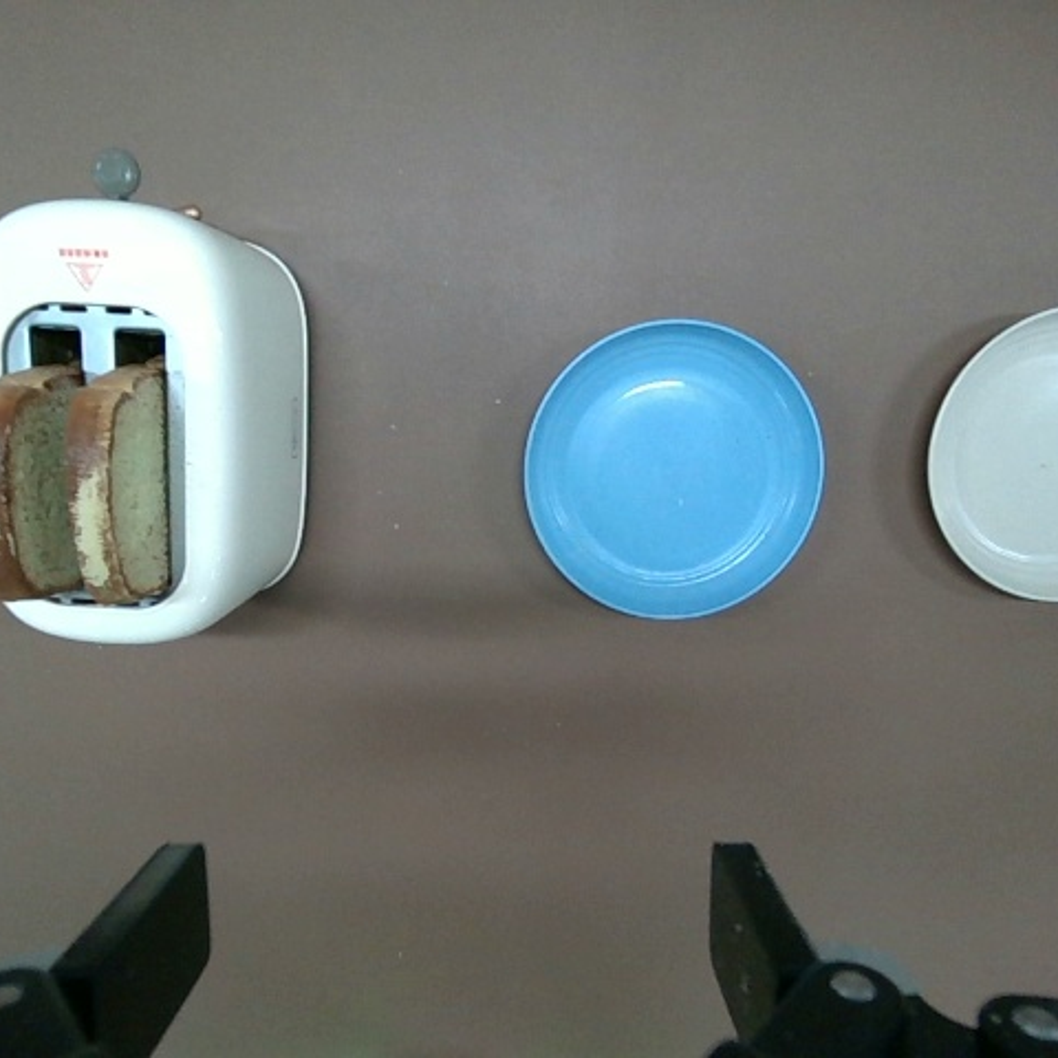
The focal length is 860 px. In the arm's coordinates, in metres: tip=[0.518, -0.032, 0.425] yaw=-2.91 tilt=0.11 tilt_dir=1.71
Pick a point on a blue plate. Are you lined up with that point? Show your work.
Blue plate: pixel (673, 461)
Where the gripper would land: (507, 502)
Offset right in the picture ≈ 0.113 m
Offset up in the picture ≈ 0.026 m
Picture right, in the arm's axes = (cos(yaw), sin(yaw)) = (cos(-2.91), sin(-2.91)) = (-0.973, -0.230)
Picture up, in the arm's axes = (-sin(yaw), cos(yaw)) = (0.230, -0.973)
Move = offset right × picture right + offset up × picture up = 0.113 × (-0.973, -0.230) + 0.026 × (0.230, -0.973) = (-0.104, -0.051) m
Target = tip + move = (0.518, -0.032) + (-0.104, -0.051) = (0.414, -0.083) m
Length of the move = √((-0.104)² + (-0.051)²) = 0.116 m
Lined up (within 0.02 m)? 0.116 ≥ 0.02, so no
